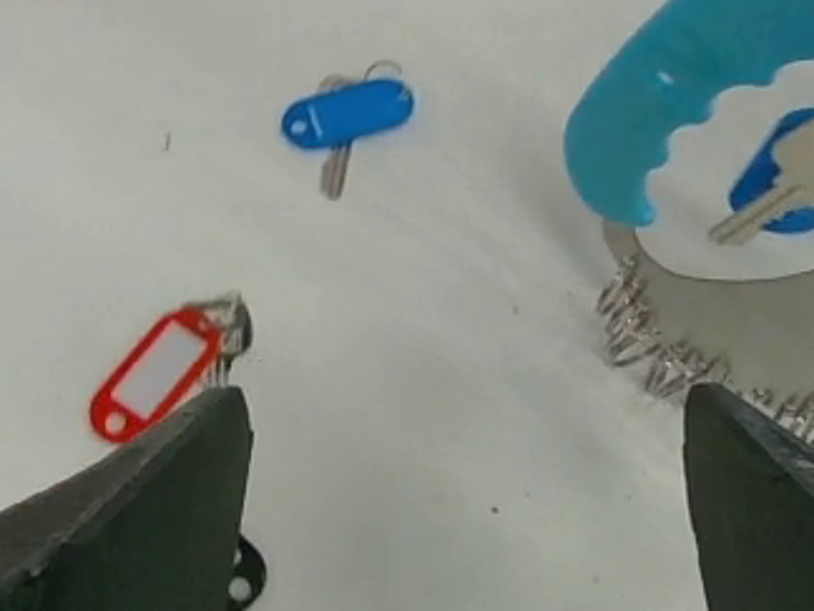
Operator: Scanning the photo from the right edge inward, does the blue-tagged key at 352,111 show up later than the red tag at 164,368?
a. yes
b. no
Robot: b
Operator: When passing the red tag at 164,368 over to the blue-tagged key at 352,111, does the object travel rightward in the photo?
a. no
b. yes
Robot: b
